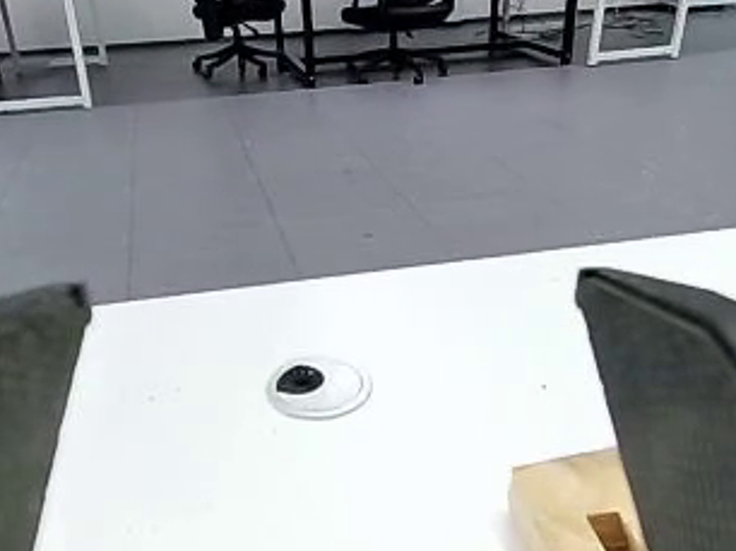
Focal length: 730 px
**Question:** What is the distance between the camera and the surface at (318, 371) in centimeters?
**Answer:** 45.8

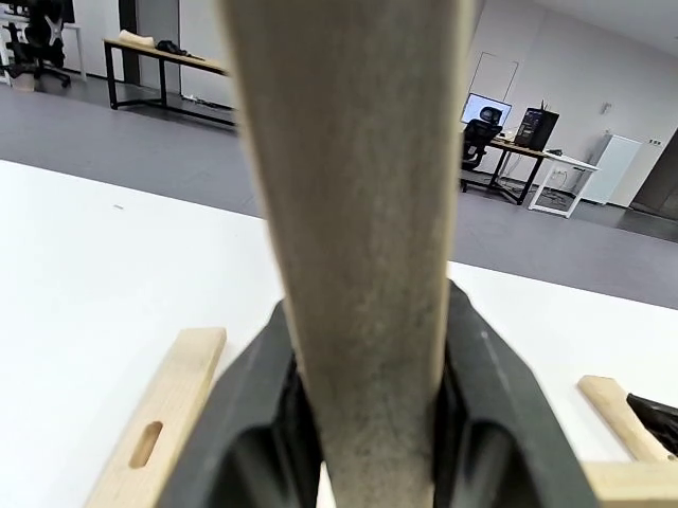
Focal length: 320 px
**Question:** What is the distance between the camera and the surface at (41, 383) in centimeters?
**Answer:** 19.8

